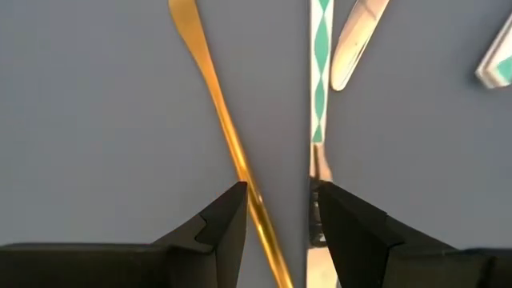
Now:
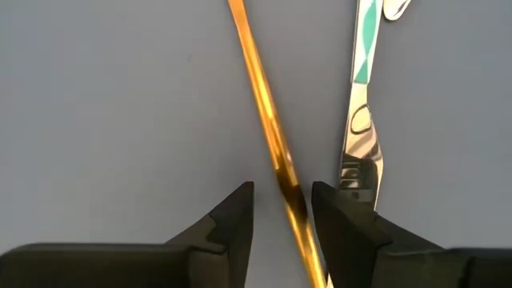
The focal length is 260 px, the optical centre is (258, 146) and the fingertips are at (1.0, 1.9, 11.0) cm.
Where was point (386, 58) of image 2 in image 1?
[337, 130]
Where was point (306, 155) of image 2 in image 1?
[276, 200]
